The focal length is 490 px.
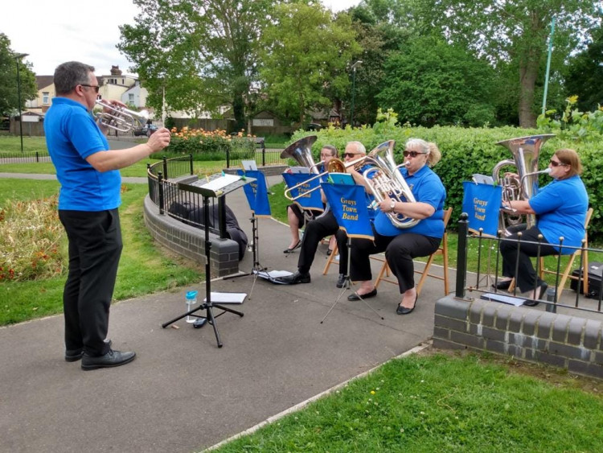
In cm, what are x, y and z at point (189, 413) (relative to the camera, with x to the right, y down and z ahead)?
(-72, 121, 318)

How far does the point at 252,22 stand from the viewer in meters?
39.2

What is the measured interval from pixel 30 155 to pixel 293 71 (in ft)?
61.8

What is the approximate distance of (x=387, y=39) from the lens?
136 feet

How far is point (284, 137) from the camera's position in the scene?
4488 centimetres

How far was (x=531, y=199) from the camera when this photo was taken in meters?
4.84

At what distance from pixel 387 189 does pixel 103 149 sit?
8.79 feet

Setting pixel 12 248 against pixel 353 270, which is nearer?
pixel 353 270

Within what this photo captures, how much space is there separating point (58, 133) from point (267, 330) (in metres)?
2.39

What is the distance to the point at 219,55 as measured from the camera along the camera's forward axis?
3994 cm

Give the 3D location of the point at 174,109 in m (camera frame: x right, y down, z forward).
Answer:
(-9.59, -8.89, 37.34)

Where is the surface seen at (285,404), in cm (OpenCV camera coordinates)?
(-10, 119, 330)

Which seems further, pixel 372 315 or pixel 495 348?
pixel 372 315

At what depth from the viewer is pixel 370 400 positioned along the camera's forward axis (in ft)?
10.5

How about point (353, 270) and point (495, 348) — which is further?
point (353, 270)

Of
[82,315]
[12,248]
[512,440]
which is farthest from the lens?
[12,248]

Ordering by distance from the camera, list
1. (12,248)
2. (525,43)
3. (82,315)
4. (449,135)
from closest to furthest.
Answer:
(82,315)
(12,248)
(449,135)
(525,43)

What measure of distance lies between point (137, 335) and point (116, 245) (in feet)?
3.64

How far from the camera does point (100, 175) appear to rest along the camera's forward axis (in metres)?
3.51

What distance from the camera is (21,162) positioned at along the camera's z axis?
21.1 metres

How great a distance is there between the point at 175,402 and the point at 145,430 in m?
0.33

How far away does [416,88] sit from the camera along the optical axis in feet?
118

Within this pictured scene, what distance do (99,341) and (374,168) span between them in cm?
312
